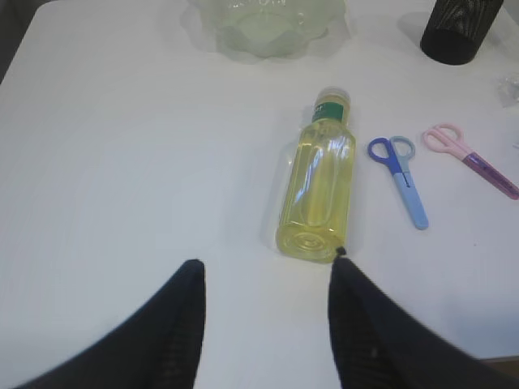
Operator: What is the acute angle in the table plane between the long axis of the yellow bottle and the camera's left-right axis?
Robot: 78 degrees
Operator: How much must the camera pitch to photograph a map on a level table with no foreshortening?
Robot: 35 degrees
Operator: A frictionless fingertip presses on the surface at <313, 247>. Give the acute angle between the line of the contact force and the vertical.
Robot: 86 degrees
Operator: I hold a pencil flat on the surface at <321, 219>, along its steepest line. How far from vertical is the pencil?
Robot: 77 degrees
